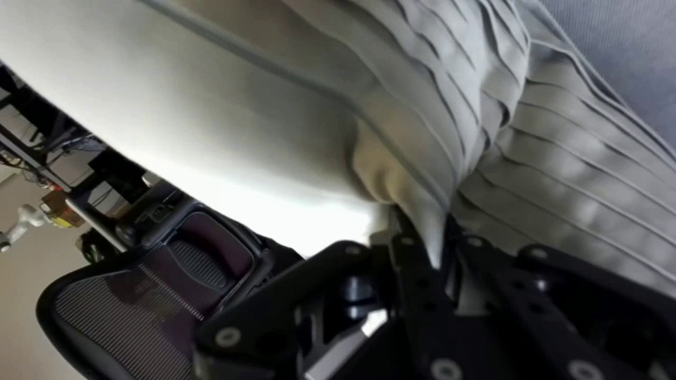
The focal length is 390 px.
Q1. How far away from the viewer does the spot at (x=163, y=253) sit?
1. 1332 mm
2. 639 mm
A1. 1

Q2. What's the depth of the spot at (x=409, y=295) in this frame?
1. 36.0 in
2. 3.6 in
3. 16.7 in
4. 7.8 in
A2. 2

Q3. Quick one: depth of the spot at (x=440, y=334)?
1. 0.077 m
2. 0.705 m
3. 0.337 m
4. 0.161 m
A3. 1

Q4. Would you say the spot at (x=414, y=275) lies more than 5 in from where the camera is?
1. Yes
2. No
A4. 2

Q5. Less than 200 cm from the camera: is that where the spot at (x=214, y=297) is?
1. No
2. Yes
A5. 2

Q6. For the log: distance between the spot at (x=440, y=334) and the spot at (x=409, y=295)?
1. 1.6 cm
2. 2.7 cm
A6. 1

